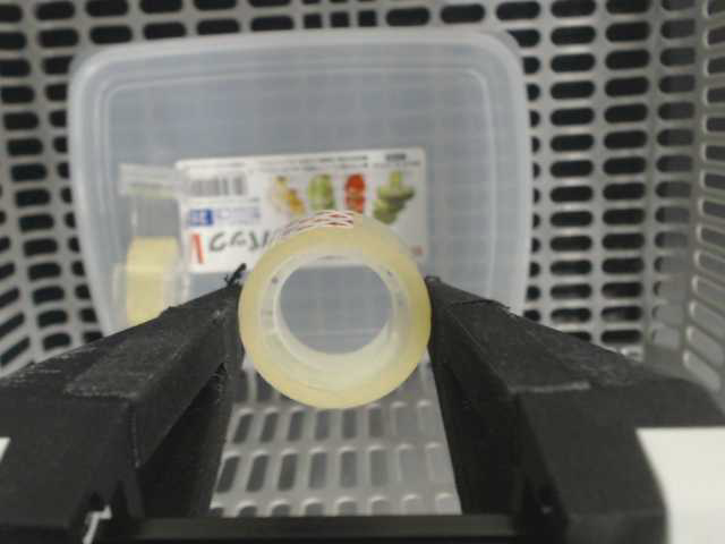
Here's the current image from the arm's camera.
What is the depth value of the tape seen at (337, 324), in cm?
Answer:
34.2 cm
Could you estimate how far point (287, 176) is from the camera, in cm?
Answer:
32.7 cm
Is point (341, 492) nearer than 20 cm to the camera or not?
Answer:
no
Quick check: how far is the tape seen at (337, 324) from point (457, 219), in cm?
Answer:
7.5 cm
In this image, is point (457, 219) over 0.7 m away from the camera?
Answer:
no
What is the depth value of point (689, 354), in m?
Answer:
0.390 m
